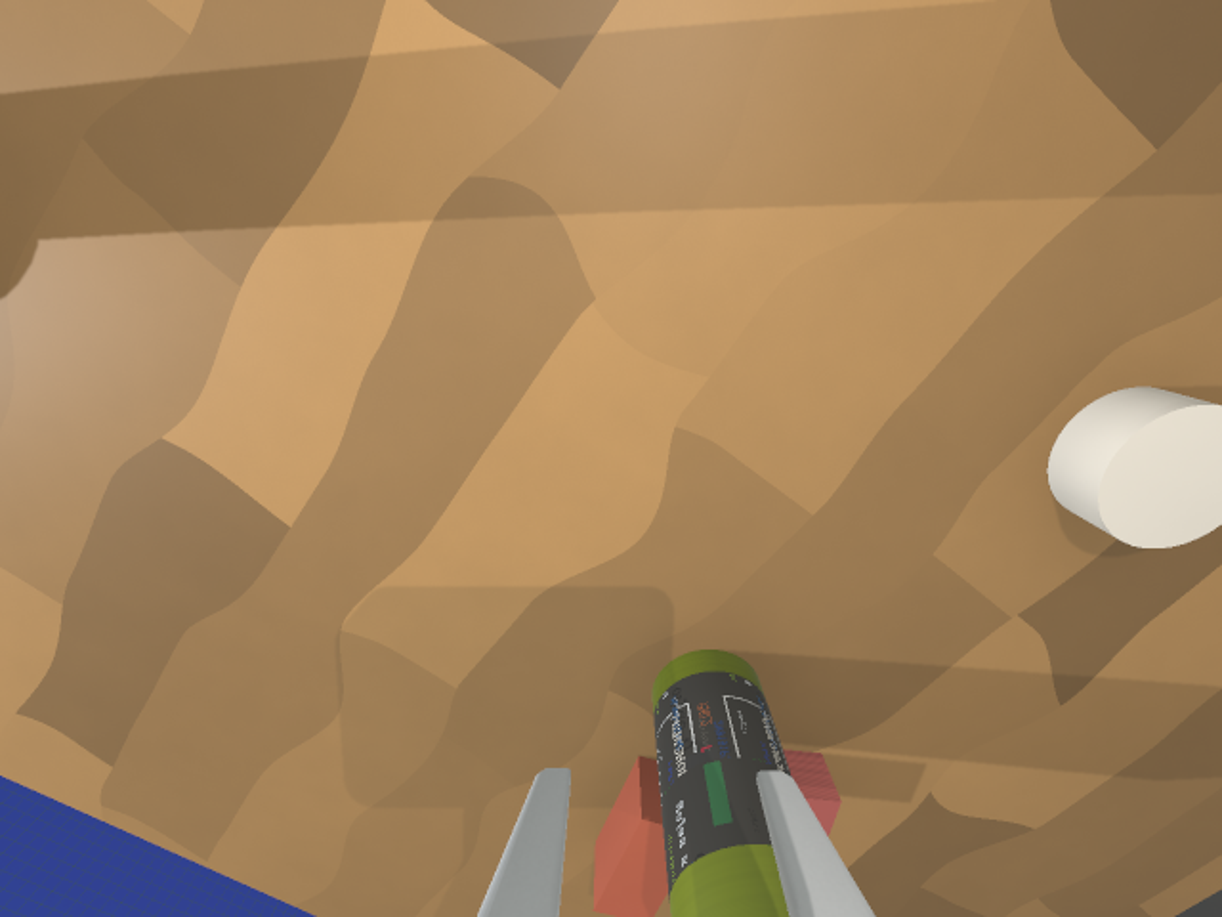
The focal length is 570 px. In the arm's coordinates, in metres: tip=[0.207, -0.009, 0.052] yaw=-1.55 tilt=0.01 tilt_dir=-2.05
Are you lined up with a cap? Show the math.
Cap: pixel (1142, 467)
Where the gripper would land: (637, 500)
Error right in the picture ≈ 0.185 m
Error up in the picture ≈ 0.026 m
Picture right, in the arm's axes = (cos(yaw), sin(yaw)) = (cos(-1.55), sin(-1.55)) = (0.021, -1.000)
Picture up, in the arm's axes = (-sin(yaw), cos(yaw)) = (1.000, 0.021)
Move = error right * picture right + error up * picture up = 0.185 * (0.021, -1.000) + 0.026 * (1.000, 0.021) = (0.030, -0.184) m
Target = tip + move = (0.207, -0.009) + (0.030, -0.184) = (0.237, -0.193) m
Distance to move = sqrt(0.030^2 + (-0.184)^2) = 0.186 m
Lined up (within 0.02 m)? 0.186 >= 0.02, so no
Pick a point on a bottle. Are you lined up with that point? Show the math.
Bottle: pixel (716, 786)
Where the gripper would land: (637, 500)
Error right in the picture ≈ 0.027 m
Error up in the picture ≈ -0.080 m
Picture right, in the arm's axes = (cos(yaw), sin(yaw)) = (cos(-1.55), sin(-1.55)) = (0.021, -1.000)
Picture up, in the arm's axes = (-sin(yaw), cos(yaw)) = (1.000, 0.021)
Move = error right * picture right + error up * picture up = 0.027 * (0.021, -1.000) + (-0.080) * (1.000, 0.021) = (-0.079, -0.029) m
Target = tip + move = (0.207, -0.009) + (-0.079, -0.029) = (0.128, -0.038) m
Distance to move = sqrt((-0.079)^2 + (-0.029)^2) = 0.084 m
Lined up (within 0.02 m)? 0.084 >= 0.02, so no
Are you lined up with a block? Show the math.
Block: pixel (632, 849)
Where the gripper would land: (637, 500)
Error right in the picture ≈ 0.000 m
Error up in the picture ≈ -0.166 m
Picture right, in the arm's axes = (cos(yaw), sin(yaw)) = (cos(-1.55), sin(-1.55)) = (0.021, -1.000)
Picture up, in the arm's axes = (-sin(yaw), cos(yaw)) = (1.000, 0.021)
Move = error right * picture right + error up * picture up = 0.000 * (0.021, -1.000) + (-0.166) * (1.000, 0.021) = (-0.166, -0.003) m
Target = tip + move = (0.207, -0.009) + (-0.166, -0.003) = (0.041, -0.012) m
Distance to move = sqrt((-0.166)^2 + (-0.003)^2) = 0.166 m
Lined up (within 0.02 m)? 0.166 >= 0.02, so no
